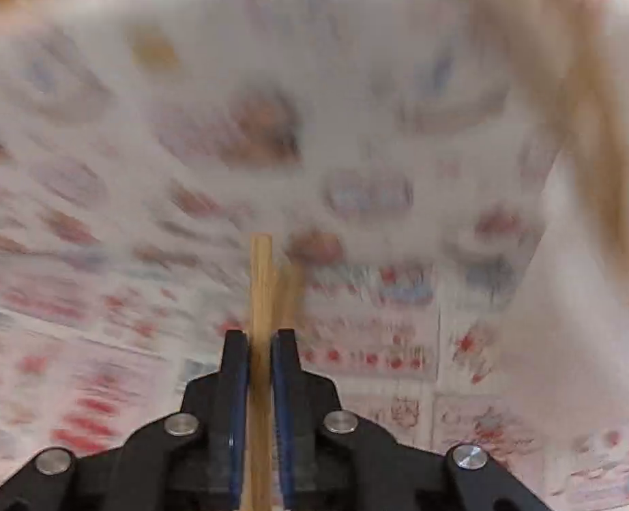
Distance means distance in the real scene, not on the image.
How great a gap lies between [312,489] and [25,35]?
5.72 inches

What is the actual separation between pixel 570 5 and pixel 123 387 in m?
0.219

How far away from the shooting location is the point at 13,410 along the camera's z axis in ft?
0.529

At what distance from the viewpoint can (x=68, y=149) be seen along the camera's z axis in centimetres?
13.9

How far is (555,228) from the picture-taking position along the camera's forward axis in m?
0.160

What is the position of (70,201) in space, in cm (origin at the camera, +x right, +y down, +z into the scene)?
(-11.2, -2.4, 16.8)

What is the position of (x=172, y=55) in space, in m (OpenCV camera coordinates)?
(-0.039, -0.058, 0.105)

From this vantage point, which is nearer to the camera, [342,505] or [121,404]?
[342,505]

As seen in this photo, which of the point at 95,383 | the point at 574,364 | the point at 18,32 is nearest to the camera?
the point at 18,32

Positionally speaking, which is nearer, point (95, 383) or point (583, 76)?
point (583, 76)

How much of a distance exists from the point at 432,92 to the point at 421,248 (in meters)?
0.081

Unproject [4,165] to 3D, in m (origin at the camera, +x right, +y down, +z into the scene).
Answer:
(-0.138, -0.040, 0.146)

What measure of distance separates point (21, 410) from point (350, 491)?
0.183m

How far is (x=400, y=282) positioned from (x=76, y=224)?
161mm

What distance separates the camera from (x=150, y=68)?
10.9cm

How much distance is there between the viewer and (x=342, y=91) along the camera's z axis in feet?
0.378

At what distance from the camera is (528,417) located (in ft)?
0.494

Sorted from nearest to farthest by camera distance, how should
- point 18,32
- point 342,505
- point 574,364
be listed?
point 342,505
point 18,32
point 574,364

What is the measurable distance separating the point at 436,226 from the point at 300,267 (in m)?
0.067

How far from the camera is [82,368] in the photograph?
175mm

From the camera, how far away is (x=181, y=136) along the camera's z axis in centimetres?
13.3

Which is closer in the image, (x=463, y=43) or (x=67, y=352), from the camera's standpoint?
(x=463, y=43)

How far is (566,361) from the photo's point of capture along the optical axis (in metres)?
0.153
